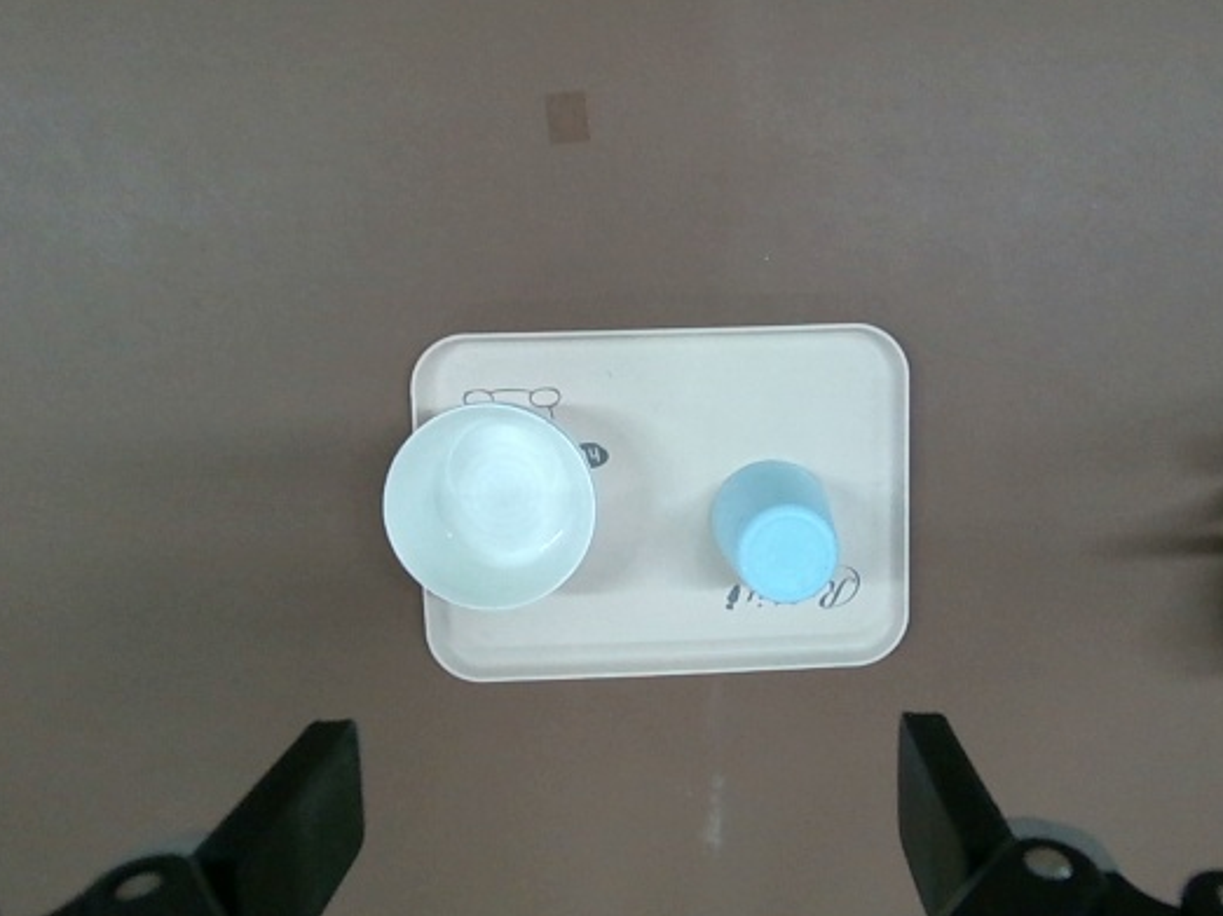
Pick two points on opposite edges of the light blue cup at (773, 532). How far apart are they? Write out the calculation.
Actual span: about 6.6 cm
Edge pixels: (721, 550), (830, 514)
Span in pixels = sqrt((830 - 721)^2 + (550 - 514)^2) = 115 px
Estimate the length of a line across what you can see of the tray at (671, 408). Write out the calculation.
Actual span: about 22.1 cm
Edge pixels: (657, 331), (668, 673)
Span in pixels = sqrt((668 - 657)^2 + (673 - 331)^2) = 342 px
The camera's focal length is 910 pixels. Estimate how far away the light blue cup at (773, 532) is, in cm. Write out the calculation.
Distance = focal length * actual span / span in pixels = 910 * 6.6 / 115 = 52.2 cm
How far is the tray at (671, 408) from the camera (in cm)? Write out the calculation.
Distance = focal length * actual span / span in pixels = 910 * 22.1 / 342 = 58.8 cm
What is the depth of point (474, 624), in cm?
57.9
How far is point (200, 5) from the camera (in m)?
0.531
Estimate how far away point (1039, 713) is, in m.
0.603
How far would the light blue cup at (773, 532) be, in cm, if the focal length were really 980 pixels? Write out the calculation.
Distance = focal length * actual span / span in pixels = 980 * 6.6 / 115 = 56.2 cm
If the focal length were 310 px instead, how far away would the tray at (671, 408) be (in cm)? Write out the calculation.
Distance = focal length * actual span / span in pixels = 310 * 22.1 / 342 = 20.0 cm
